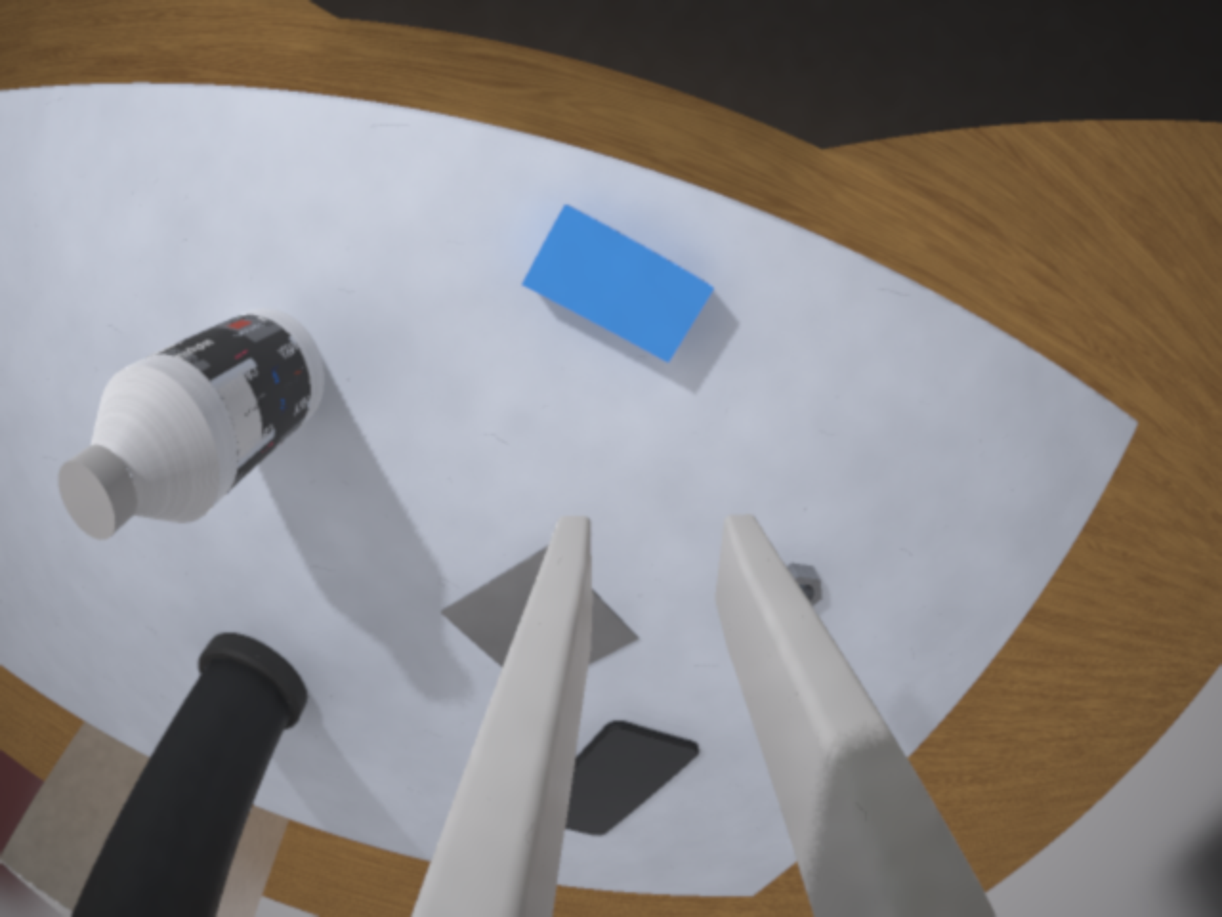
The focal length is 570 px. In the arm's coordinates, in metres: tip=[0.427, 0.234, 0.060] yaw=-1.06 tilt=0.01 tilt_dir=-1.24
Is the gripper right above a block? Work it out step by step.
Block: at (617, 283)
Where the gripper would land: (625, 360)
Error right in the image ≈ -0.004 m
Error up in the image ≈ 0.038 m
Image right, in the arm's axes = (cos(yaw), sin(yaw)) = (cos(-1.06), sin(-1.06)) = (0.489, -0.872)
Image up, in the arm's axes = (-sin(yaw), cos(yaw)) = (0.872, 0.489)
Move = error right × image right + error up × image up = -0.004 × (0.489, -0.872) + 0.038 × (0.872, 0.489) = (0.031, 0.022) m
Goal = tip + move = (0.427, 0.234) + (0.031, 0.022) = (0.458, 0.256) m
Distance to move = √(0.031² + 0.022²) = 0.038 m
Lined up (within 0.02 m)? 0.038 ≥ 0.02, so no
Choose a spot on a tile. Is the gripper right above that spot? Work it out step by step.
Tile: at (505, 606)
Where the gripper would land: (625, 360)
Error right in the image ≈ -0.069 m
Error up in the image ≈ -0.143 m
Image right, in the arm's axes = (cos(yaw), sin(yaw)) = (cos(-1.06), sin(-1.06)) = (0.489, -0.872)
Image up, in the arm's axes = (-sin(yaw), cos(yaw)) = (0.872, 0.489)
Move = error right × image right + error up × image up = -0.069 × (0.489, -0.872) + (-0.143) × (0.872, 0.489) = (-0.158, -0.010) m
Goal = tip + move = (0.427, 0.234) + (-0.158, -0.010) = (0.269, 0.224) m
Distance to move = √((-0.158)² + (-0.010)²) = 0.158 m
Lined up (within 0.02 m)? 0.158 ≥ 0.02, so no
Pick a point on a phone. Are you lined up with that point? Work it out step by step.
Phone: at (623, 774)
Where the gripper would land: (625, 360)
Error right in the image ≈ 0.001 m
Error up in the image ≈ -0.311 m
Image right, in the arm's axes = (cos(yaw), sin(yaw)) = (cos(-1.06), sin(-1.06)) = (0.489, -0.872)
Image up, in the arm's axes = (-sin(yaw), cos(yaw)) = (0.872, 0.489)
Move = error right × image right + error up × image up = 0.001 × (0.489, -0.872) + (-0.311) × (0.872, 0.489) = (-0.271, -0.153) m
Goal = tip + move = (0.427, 0.234) + (-0.271, -0.153) = (0.156, 0.081) m
Distance to move = √((-0.271)² + (-0.153)²) = 0.311 m
Lined up (within 0.02 m)? 0.311 ≥ 0.02, so no
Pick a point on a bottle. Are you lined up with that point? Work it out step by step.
Bottle: at (193, 423)
Where the gripper would land: (625, 360)
Error right in the image ≈ -0.155 m
Error up in the image ≈ 0.012 m (measured parallel to the ground, though from here the point appears below the landing spot)
Image right, in the arm's axes = (cos(yaw), sin(yaw)) = (cos(-1.06), sin(-1.06)) = (0.489, -0.872)
Image up, in the arm's axes = (-sin(yaw), cos(yaw)) = (0.872, 0.489)
Move = error right × image right + error up × image up = -0.155 × (0.489, -0.872) + 0.012 × (0.872, 0.489) = (-0.065, 0.141) m
Goal = tip + move = (0.427, 0.234) + (-0.065, 0.141) = (0.362, 0.375) m
Distance to move = √((-0.065)² + 0.141²) = 0.155 m
Lined up (within 0.02 m)? 0.155 ≥ 0.02, so no
